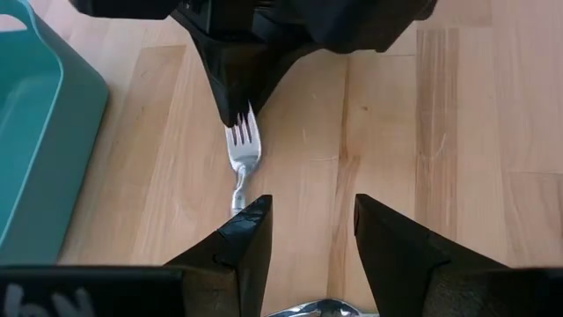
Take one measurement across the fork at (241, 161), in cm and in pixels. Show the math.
Actual size ≈ 2.3 cm
Edges: (229, 162), (260, 160)
Apparent size = √((260 − 229)² + (162 − 160)²) = 31 px
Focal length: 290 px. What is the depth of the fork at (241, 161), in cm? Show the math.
Distance = focal length × actual size ÷ apparent size = 290 × 2.3 ÷ 31 = 21.5 cm
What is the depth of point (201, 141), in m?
0.222
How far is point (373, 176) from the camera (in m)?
0.185
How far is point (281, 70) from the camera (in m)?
0.185
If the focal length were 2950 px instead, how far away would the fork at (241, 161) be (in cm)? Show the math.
Distance = focal length × actual size ÷ apparent size = 2950 × 2.3 ÷ 31 = 218.9 cm
